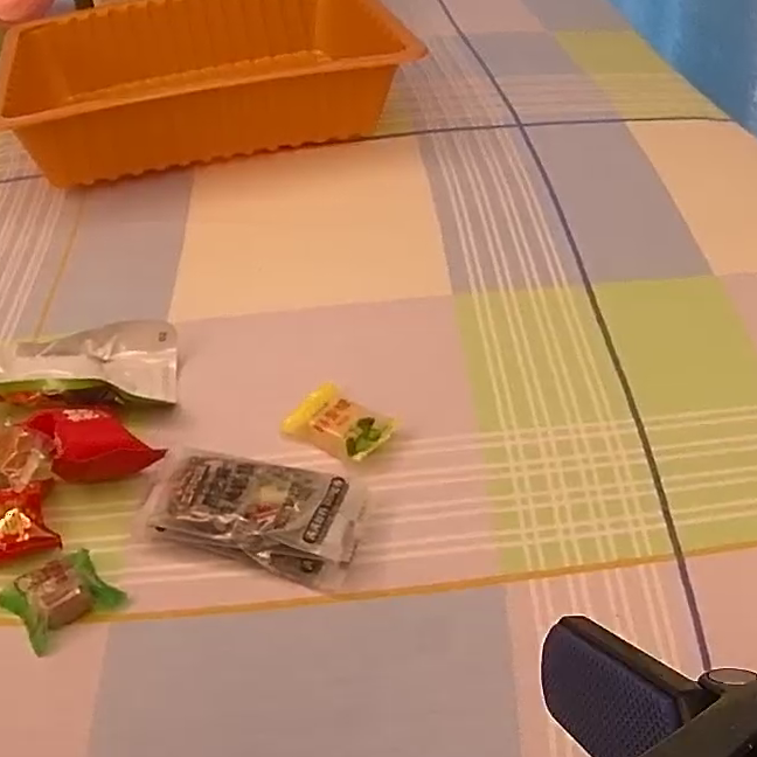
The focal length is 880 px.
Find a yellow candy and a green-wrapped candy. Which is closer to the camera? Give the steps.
Yellow candy: pixel (339, 423), depth: about 37.2 cm
Green-wrapped candy: pixel (57, 594), depth: about 32.4 cm
Compare the depths: 32.4 < 37.2
Closer: green-wrapped candy
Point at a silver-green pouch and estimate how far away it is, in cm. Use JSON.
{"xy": [80, 366], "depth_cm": 40.6}
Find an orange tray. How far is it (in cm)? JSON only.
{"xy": [196, 131], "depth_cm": 53.0}
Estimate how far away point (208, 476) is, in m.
0.347
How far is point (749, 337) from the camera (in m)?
0.393
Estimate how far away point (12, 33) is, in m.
0.622
